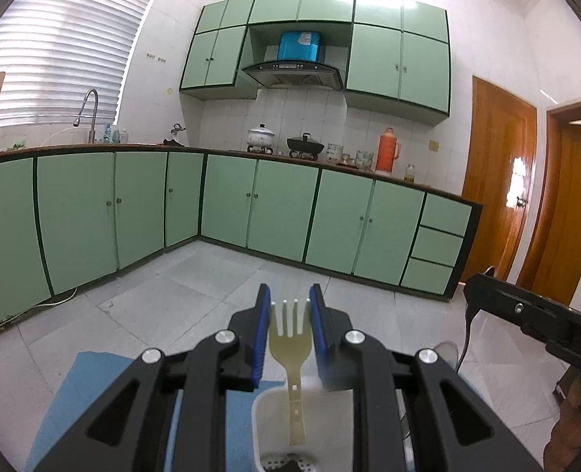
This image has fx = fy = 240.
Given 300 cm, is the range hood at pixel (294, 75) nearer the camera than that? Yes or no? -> Yes.
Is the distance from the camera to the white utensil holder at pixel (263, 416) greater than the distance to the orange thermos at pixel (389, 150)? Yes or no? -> No.
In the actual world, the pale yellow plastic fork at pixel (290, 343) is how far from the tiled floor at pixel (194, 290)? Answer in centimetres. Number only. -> 132.3
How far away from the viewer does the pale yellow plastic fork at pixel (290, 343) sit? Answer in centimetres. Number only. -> 11.5
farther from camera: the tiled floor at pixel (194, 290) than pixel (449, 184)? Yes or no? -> No.
